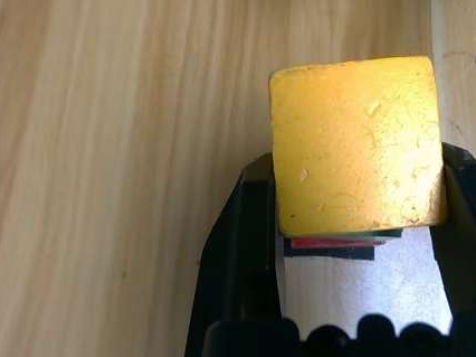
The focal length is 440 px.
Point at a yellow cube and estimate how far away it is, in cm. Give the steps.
Location: (355, 124)
Endpoints: (348, 63), (365, 231)
Size in the image = √((365 - 348)² + (231 - 63)²) = 169 px
Actual size ≈ 4.1 cm
Distance from the camera = focal length · actual size / size in the image = 440 · 4.1 / 169 = 10.7 cm
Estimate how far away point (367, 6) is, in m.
0.253
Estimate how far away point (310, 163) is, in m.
0.106
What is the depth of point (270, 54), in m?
0.248
